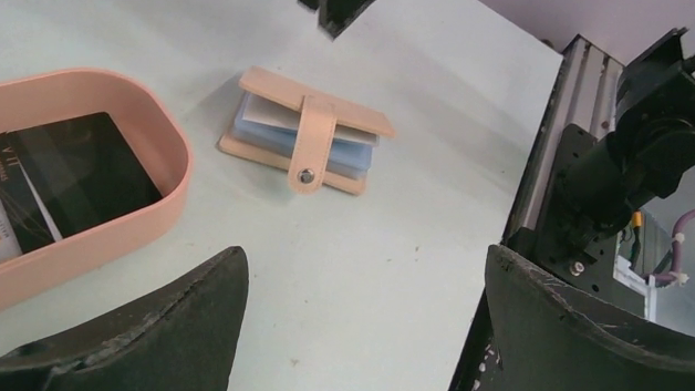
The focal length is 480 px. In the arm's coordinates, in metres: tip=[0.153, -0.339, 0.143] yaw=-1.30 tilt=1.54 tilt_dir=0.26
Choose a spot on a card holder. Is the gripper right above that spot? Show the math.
Card holder: at (328, 112)
Spot straight below the gripper: (274, 382)
Gap right in the picture: about 0.004 m
Gap up in the picture: about 0.152 m
Picture right, in the arm's axes = (cos(yaw), sin(yaw)) = (cos(-1.30), sin(-1.30)) = (0.267, -0.964)
Picture up, in the arm's axes = (-sin(yaw), cos(yaw)) = (0.964, 0.267)
Move = gap right * picture right + gap up * picture up = 0.004 * (0.267, -0.964) + 0.152 * (0.964, 0.267) = (0.148, 0.037) m
Goal = tip + move = (0.153, -0.339) + (0.148, 0.037) = (0.301, -0.302) m
Length of the move = sqrt(0.148^2 + 0.037^2) = 0.153 m
Lined up (within 0.02 m)? 0.153 >= 0.02, so no
